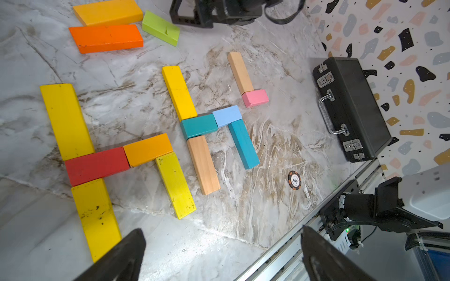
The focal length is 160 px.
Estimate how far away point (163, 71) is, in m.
0.27
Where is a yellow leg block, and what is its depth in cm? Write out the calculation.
Pixel: (167, 163)
Opposite edges: (164, 155), (187, 214)
Apparent size = √((187 - 164)² + (214 - 155)²) = 63 px
True size ≈ 8.8 cm
Distance from the camera = focal length × true size / apparent size = 160 × 8.8 / 63 = 22.3 cm
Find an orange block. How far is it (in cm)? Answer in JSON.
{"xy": [94, 39], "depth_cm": 22.8}
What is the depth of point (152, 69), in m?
0.27
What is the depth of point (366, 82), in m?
0.54
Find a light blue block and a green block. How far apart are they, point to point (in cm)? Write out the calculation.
Light blue block: pixel (242, 142), depth ≈ 30.3 cm
Green block: pixel (157, 26), depth ≈ 27.7 cm
Difference across the image ≈ 24.4 cm
Depth difference = 30.3 - 27.7 = 2.6 cm
Distance = √(difference across the image² + depth difference²) = √(24.4² + 2.6²) = 24.5 cm
